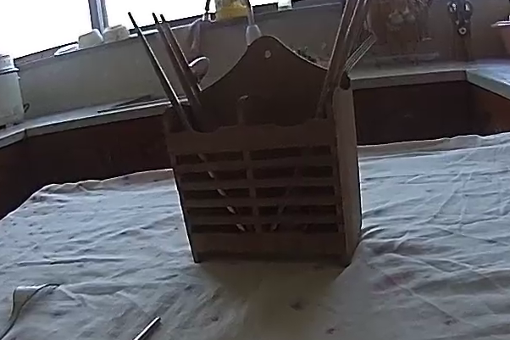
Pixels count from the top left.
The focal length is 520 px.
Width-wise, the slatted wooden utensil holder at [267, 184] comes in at 15.6 centimetres.
